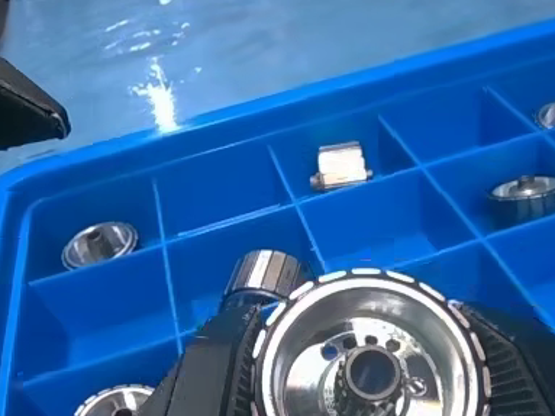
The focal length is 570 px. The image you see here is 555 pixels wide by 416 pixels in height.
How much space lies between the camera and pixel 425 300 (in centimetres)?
8.6

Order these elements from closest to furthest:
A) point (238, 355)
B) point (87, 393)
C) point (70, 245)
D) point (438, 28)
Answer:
point (238, 355) → point (87, 393) → point (70, 245) → point (438, 28)

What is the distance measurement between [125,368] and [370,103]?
152mm

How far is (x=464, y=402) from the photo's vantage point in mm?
79

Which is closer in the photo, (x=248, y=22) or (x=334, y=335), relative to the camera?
(x=334, y=335)

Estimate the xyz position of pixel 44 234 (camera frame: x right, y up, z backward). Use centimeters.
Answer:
(-9.7, -1.1, -23.9)

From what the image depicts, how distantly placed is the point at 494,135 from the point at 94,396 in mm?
202

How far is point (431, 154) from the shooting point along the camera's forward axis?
10.71 inches

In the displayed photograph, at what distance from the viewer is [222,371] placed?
0.07 metres

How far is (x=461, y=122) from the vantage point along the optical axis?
0.880ft

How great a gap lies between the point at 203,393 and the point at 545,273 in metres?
0.17

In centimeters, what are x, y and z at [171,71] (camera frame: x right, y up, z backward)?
(-7.9, 10.1, -44.1)

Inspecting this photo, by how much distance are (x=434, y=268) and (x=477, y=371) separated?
11.3 centimetres

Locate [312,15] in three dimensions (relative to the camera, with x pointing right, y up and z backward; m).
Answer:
(0.029, 0.155, -0.477)

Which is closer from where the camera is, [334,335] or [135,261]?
[334,335]

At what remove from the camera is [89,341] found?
0.22 metres

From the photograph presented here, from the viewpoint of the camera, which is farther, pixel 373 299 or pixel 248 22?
pixel 248 22

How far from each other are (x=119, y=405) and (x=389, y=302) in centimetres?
12.3

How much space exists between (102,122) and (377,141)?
0.22 m

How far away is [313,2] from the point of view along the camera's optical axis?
19.64 inches

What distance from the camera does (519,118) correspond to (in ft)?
0.81

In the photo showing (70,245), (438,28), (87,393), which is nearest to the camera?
(87,393)

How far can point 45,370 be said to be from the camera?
0.19 m
